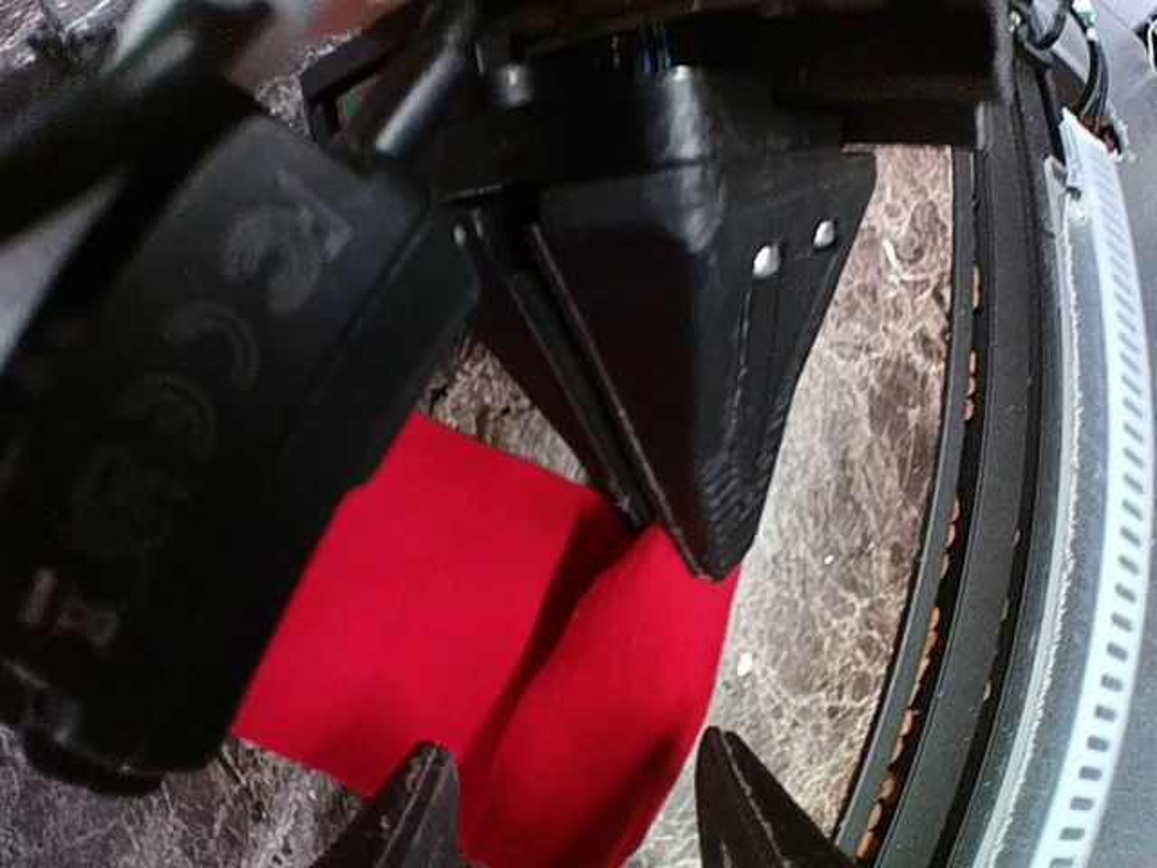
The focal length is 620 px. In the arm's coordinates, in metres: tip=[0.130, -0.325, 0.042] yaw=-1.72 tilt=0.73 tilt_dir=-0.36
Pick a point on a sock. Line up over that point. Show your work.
Sock: pixel (543, 633)
Spot straight below the gripper: (567, 750)
Gap right in the image ~ -0.001 m
Gap up in the image ~ 0.020 m
Image right, in the arm's axes = (cos(yaw), sin(yaw)) = (cos(-1.72), sin(-1.72)) = (-0.149, -0.989)
Image up, in the arm's axes = (-sin(yaw), cos(yaw)) = (0.989, -0.149)
Move = gap right * image right + gap up * image up = -0.001 * (-0.149, -0.989) + 0.020 * (0.989, -0.149) = (0.020, -0.002) m
Target = tip + move = (0.130, -0.325) + (0.020, -0.002) = (0.150, -0.327) m
Distance to move = sqrt(0.020**2 + (-0.002)**2) = 0.02010 m
Lined up to begin with (within 0.02 m)? 0.02010 >= 0.02, so no
